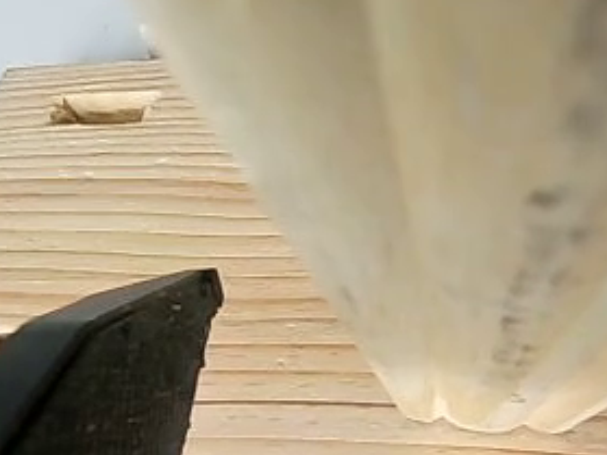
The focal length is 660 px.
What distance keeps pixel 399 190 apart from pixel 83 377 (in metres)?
0.037

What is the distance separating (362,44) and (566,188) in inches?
0.77

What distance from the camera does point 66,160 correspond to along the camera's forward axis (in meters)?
0.221

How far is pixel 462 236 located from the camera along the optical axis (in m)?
0.060

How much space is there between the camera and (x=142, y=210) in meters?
0.199

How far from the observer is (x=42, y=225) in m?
0.206

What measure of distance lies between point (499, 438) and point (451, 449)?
0.41 inches

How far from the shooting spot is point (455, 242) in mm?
61

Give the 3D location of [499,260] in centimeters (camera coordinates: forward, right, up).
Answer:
(6.0, 1.9, -0.3)

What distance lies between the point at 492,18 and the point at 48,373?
53 millimetres

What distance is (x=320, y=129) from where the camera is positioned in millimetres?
57

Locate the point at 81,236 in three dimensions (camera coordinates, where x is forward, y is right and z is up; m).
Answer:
(0.200, -0.062, -0.003)

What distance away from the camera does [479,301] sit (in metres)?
0.067

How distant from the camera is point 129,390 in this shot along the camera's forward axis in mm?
79

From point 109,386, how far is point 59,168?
158mm

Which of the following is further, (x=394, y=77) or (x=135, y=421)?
(x=135, y=421)

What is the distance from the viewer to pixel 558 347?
0.230 ft

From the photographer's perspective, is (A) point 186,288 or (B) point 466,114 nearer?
(B) point 466,114

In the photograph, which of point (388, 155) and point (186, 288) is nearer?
point (388, 155)

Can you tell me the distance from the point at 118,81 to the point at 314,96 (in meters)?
0.194

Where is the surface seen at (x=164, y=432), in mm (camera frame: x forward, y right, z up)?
(88, -17, -26)
